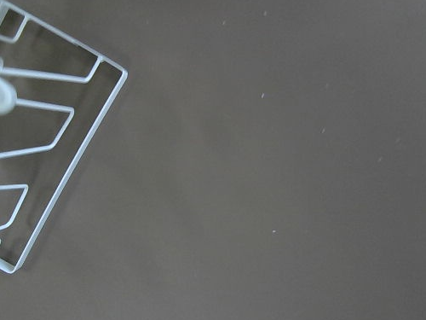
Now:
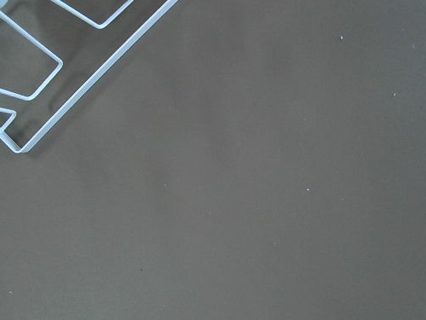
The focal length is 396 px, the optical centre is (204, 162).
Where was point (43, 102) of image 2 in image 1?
[21, 222]
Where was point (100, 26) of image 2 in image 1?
[49, 146]
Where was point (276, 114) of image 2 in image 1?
[226, 176]
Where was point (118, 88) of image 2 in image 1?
[82, 192]
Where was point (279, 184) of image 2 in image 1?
[246, 235]
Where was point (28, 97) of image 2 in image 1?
[6, 224]
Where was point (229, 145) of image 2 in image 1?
[193, 214]
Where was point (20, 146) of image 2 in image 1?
[13, 264]
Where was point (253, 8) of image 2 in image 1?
[179, 90]
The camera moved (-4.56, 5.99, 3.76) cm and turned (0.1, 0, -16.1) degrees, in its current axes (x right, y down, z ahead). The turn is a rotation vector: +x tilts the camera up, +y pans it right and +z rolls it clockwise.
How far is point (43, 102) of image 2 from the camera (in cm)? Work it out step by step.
Match in image 1: (21, 222)
Lens distortion: small
Corrected for the turn = (21, 222) rotated by (-0.1, 0, 16.1) degrees = (11, 170)
Shift in y = 170 - 102 = 68 px
Pixels from centre = 170 - 162 = 8 px
Depth = (focal length · move down - pixels from centre · move ahead) / shift = (396 · 5.99 - 8 · 3.76) / 68 = (2372.04 - 30.08) / 68 = 2341.96 / 68 = 34.4 cm
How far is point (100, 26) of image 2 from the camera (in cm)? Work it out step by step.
Match in image 1: (49, 146)
Lens distortion: small
Corrected for the turn = (49, 146) rotated by (-0.1, 0, 16.1) degrees = (59, 104)
Shift in y = 104 - 26 = 78 px
Pixels from centre = 104 - 162 = -58 px
Depth = (focal length · move down - pixels from centre · move ahead) / shift = (396 · 5.99 - (-58) · 3.76) / 78 = (2372.04 - (-218.08)) / 78 = 2590.12 / 78 = 33.2 cm
